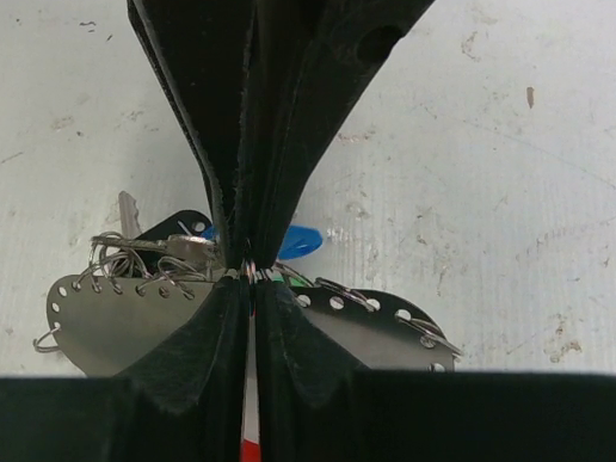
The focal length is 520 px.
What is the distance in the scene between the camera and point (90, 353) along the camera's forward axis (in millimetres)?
192

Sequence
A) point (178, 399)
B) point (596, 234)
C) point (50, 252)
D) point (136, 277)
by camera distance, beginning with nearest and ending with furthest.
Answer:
point (178, 399) → point (136, 277) → point (50, 252) → point (596, 234)

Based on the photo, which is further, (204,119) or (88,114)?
(88,114)

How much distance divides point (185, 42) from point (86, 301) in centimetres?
13.2

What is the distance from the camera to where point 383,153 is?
0.851 feet

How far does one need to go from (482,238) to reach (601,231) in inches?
2.22

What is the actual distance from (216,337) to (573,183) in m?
0.223

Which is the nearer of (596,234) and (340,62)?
(340,62)

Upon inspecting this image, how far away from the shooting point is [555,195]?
10.17 inches

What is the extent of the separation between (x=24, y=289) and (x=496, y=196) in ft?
0.735

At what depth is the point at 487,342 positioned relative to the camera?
23.2cm

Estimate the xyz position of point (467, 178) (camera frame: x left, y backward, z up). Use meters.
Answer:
(-0.076, -0.258, 0.025)

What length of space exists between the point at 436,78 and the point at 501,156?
0.053m

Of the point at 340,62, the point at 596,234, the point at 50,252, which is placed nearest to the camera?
the point at 340,62

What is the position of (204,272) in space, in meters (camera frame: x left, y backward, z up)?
(0.033, -0.163, -0.013)

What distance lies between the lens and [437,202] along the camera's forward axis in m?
0.253

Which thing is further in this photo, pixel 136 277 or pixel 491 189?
pixel 491 189

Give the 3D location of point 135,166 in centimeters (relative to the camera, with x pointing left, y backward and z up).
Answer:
(8.5, -24.7, 3.2)

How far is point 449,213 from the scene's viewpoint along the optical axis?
0.251 metres

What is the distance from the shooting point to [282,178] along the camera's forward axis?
4.61 inches

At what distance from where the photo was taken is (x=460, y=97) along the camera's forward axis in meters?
0.273

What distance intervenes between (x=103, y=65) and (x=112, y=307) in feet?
0.487

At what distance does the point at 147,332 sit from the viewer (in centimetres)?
17.7
